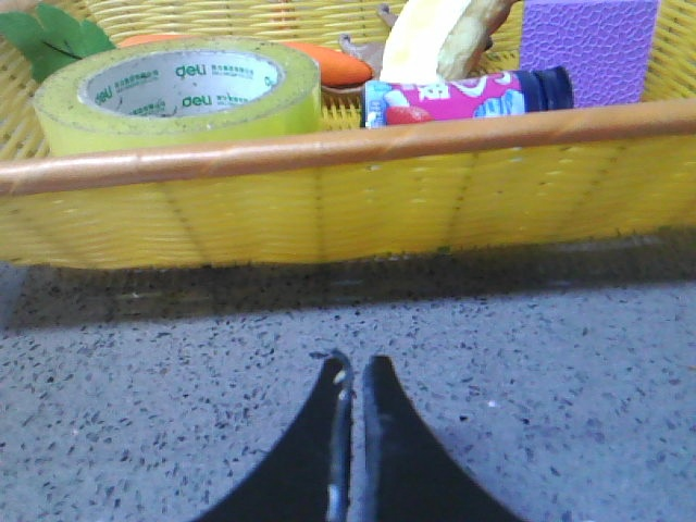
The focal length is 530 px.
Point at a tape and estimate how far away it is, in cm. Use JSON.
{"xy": [178, 91], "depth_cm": 26.1}
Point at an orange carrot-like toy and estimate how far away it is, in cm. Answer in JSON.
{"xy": [327, 62], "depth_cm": 31.4}
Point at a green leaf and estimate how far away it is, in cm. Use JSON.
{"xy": [56, 33], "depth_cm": 29.2}
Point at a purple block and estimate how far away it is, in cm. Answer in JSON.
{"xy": [587, 46], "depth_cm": 26.2}
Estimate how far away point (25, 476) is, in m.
0.146
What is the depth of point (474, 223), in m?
0.182
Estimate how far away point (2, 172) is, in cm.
13.9
